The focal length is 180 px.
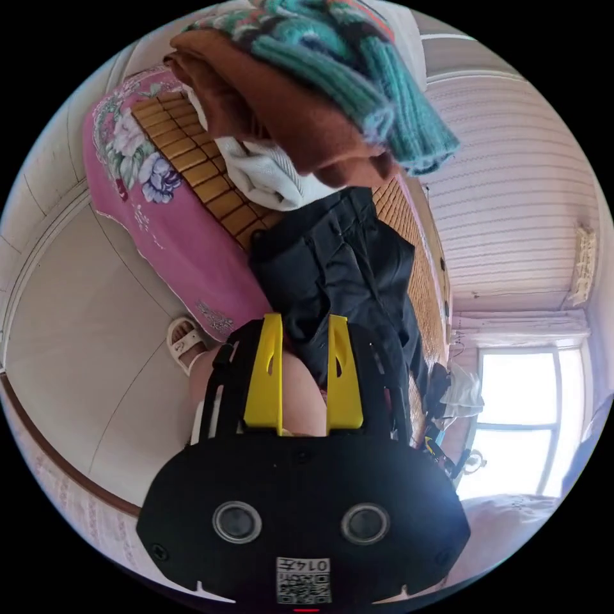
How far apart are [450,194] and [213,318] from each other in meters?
2.722

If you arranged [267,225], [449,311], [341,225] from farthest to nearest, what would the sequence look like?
[449,311], [341,225], [267,225]

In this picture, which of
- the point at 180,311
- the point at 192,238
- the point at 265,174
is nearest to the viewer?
the point at 265,174

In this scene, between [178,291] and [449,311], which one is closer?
[178,291]

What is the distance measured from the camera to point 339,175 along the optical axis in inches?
3.35

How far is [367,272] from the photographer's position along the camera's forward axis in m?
0.357

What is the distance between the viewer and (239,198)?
20.6 cm

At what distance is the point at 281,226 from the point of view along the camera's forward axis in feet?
0.772

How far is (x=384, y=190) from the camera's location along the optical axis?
1.941 ft

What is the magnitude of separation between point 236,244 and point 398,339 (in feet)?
1.312

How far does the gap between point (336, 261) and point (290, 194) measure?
0.160m

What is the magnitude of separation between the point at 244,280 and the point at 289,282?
6.2 cm

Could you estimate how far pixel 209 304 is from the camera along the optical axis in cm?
28.1

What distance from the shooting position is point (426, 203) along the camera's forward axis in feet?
5.292

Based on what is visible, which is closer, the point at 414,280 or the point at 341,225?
the point at 341,225

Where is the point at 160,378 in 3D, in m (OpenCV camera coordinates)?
(-0.628, 0.272, 0.567)

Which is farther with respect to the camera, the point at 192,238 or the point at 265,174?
the point at 192,238

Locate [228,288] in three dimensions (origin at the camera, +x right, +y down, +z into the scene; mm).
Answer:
(-113, -35, 230)

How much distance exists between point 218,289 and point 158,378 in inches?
26.72

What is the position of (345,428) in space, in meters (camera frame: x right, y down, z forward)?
(0.014, 0.045, 0.060)

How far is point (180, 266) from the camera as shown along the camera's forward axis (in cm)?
22.4

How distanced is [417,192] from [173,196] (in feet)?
6.128

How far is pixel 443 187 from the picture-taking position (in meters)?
1.501
